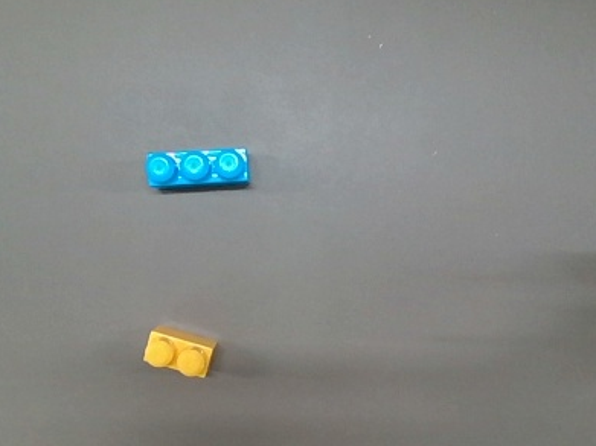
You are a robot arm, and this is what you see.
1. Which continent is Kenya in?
Kenya is in Africa.
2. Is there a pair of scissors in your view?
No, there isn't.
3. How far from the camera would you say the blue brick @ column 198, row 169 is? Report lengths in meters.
0.549
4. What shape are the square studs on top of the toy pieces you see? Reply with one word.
Round
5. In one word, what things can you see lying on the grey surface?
Bricks
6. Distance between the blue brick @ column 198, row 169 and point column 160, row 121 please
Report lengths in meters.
0.084
